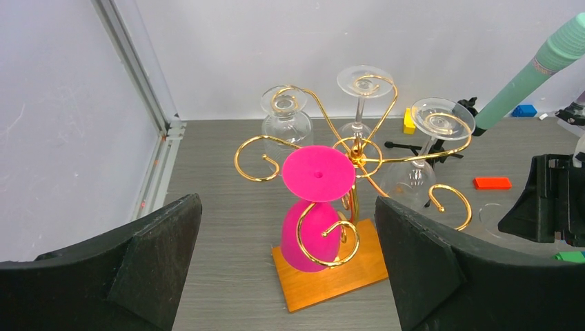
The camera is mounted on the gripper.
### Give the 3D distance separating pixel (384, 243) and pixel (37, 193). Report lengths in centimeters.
50.4 cm.

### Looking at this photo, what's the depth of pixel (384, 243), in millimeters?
136 mm.

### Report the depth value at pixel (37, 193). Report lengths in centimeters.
42.7 cm.

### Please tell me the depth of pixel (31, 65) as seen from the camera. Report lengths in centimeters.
41.9 cm.

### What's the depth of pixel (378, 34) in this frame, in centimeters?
66.7 cm.

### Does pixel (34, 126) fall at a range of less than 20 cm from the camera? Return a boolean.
False

